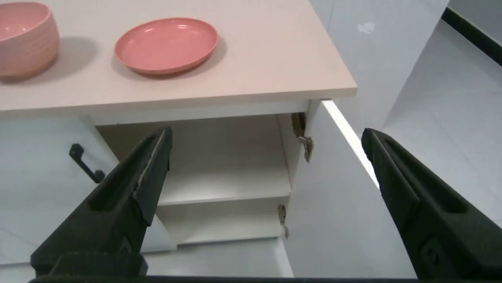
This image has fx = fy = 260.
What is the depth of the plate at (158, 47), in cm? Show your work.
Real size ~ 17.0 cm
Edges: (114, 53), (217, 41)
Size in pixels = sqrt((217 - 114)**2 + (53 - 41)**2) = 104 px
Depth = focal length * real size / size in pixels = 260 * 17.0 / 104 = 42.5 cm
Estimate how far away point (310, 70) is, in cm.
42.3
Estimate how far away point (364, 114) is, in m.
1.366
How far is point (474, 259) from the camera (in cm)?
6.2
